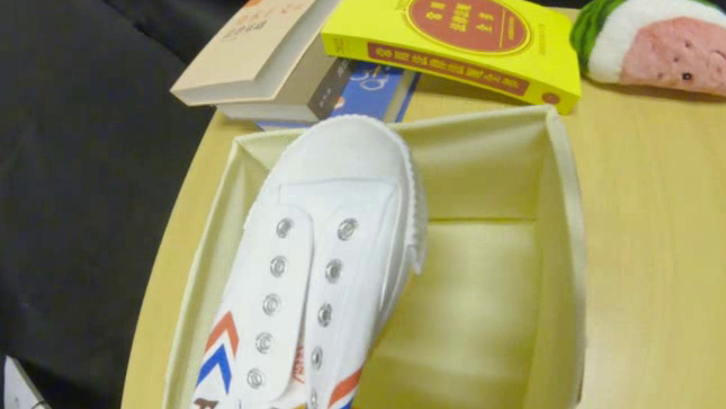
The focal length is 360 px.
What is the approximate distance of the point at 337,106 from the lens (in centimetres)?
38.3

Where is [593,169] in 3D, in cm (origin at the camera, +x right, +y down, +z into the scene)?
(21.8, -4.5, 29.1)

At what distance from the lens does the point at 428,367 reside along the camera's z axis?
0.251 meters

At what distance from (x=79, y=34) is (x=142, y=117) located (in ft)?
0.979

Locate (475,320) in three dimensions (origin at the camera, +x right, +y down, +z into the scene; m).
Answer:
(0.089, 0.100, 0.260)

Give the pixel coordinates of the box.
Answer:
(559, 285)

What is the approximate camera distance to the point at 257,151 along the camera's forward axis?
0.730 ft

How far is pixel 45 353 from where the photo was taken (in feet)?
1.741

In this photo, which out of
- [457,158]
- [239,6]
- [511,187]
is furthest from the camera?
[239,6]

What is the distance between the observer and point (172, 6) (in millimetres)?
572

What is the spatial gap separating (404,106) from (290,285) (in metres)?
0.324

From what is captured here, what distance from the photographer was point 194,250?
402 millimetres

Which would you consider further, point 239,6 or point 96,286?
point 96,286

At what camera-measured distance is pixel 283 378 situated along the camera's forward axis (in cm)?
11.3

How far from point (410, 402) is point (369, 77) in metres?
0.372

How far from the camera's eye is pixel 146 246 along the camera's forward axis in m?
0.767

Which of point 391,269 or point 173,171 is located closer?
point 391,269

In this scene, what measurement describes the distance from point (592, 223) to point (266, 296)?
0.275 metres
